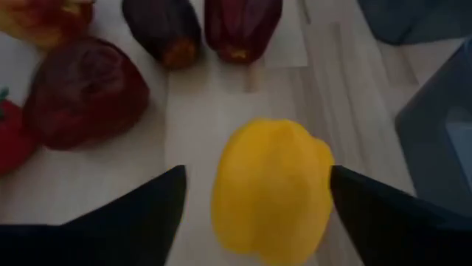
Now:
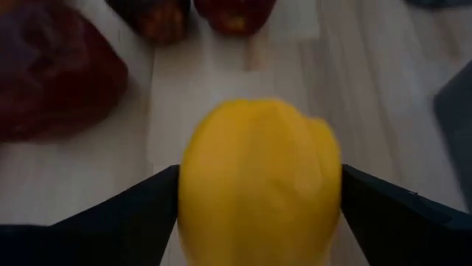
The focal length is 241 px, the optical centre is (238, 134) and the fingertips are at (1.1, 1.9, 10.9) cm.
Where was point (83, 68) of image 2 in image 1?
[119, 92]
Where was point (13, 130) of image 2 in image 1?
[63, 140]
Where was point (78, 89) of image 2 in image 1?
[113, 108]
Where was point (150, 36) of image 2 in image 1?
[168, 64]
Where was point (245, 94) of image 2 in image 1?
[245, 111]
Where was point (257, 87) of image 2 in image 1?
[255, 105]
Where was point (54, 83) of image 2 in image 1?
[98, 104]
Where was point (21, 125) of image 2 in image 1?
[69, 136]
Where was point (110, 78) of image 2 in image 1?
[137, 98]
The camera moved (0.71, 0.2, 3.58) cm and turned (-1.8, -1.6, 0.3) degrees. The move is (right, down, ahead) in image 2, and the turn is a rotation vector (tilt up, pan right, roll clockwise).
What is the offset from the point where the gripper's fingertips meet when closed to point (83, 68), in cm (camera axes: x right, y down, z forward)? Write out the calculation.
Same point in image 1: (119, 92)
Lens distortion: small
Corrected for the turn = (119, 92) rotated by (1.8, 1.6, -0.3) degrees = (126, 85)
Shift in x = 126 - 83 = 43 px
Pixels from centre = 126 - 238 = -112 px
Depth = (focal length * move right - pixels from centre * move ahead) / shift = (241 * 0.71 - (-112) * 3.58) / 43 = (171.11 - (-400.96)) / 43 = 572.07 / 43 = 13.3 cm
Right of the camera = (x - centre x) * depth / focal length = (83 - 238) * 13.3 / 241 = -8.6 cm
Down from the camera = (y - centre y) * depth / focal length = (68 - 134) * 13.3 / 241 = -3.6 cm
Offset = (right, down, depth) - fingertips = (-8.6, -3.6, 13.3) - (1.1, 1.9, 10.9) = (-9.7, -5.5, 2.4) cm
Between the fingers? no
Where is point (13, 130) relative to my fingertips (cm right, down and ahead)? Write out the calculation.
Same point in image 1: (63, 140)
Lens distortion: small
Corrected for the turn = (63, 140) rotated by (1.8, 1.6, -0.3) degrees = (73, 133)
Shift in x = 73 - 13 = 60 px
Pixels from centre = 73 - 238 = -165 px
Depth = (focal length * move right - pixels from centre * move ahead) / shift = (241 * 0.71 - (-165) * 3.58) / 60 = (171.11 - (-590.7)) / 60 = 761.81 / 60 = 12.7 cm
Right of the camera = (x - centre x) * depth / focal length = (13 - 238) * 12.7 / 241 = -11.9 cm
Down from the camera = (y - centre y) * depth / focal length = (130 - 134) * 12.7 / 241 = -0.2 cm
Offset = (right, down, depth) - fingertips = (-11.9, -0.2, 12.7) - (1.1, 1.9, 10.9) = (-13.0, -2.1, 1.8) cm
Between the fingers? no
